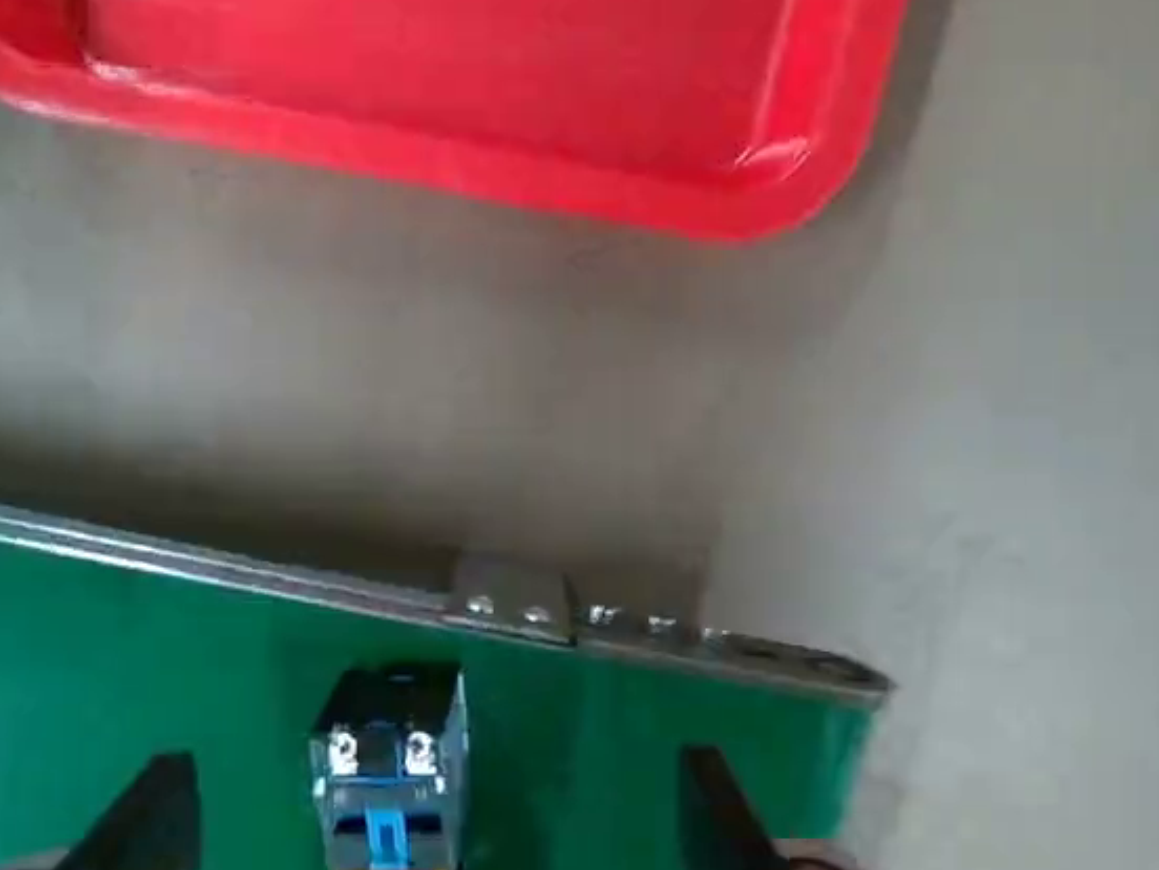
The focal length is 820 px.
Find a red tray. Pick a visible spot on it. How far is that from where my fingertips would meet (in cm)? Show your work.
Where the fingertips would meet: pixel (445, 757), depth ≈ 15.6 cm
Red tray: pixel (693, 99), depth ≈ 24.2 cm
Forward = object depth − fingertip depth = 24.2 − 15.6 = 8.6 cm
Right of the fingertips ≈ 7.0 cm
Down from the fingertips ≈ -16.6 cm
Total distance = √(forward² + right² + down²) = √(8.6² + 7.0² + (-16.6)²) = 20.0 cm
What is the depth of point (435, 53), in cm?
24.5
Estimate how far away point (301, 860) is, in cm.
21.9
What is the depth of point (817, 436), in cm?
25.9
